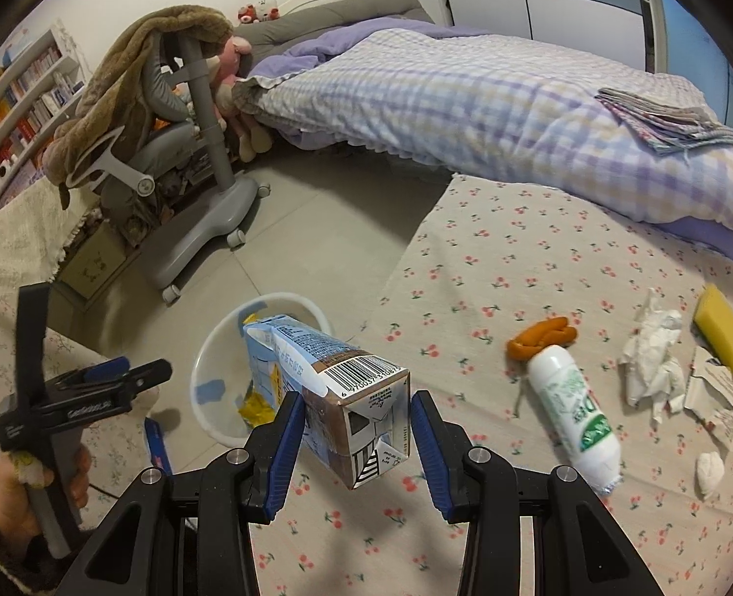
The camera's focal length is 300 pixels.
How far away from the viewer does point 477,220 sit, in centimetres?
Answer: I'd estimate 33.9 cm.
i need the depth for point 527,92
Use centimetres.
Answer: Somewhere near 35.1 cm.
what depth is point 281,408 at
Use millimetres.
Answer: I'd say 100 mm.
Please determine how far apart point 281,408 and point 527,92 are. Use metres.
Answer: 0.536 m or so.
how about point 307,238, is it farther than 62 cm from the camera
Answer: Yep
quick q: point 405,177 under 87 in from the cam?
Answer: Yep
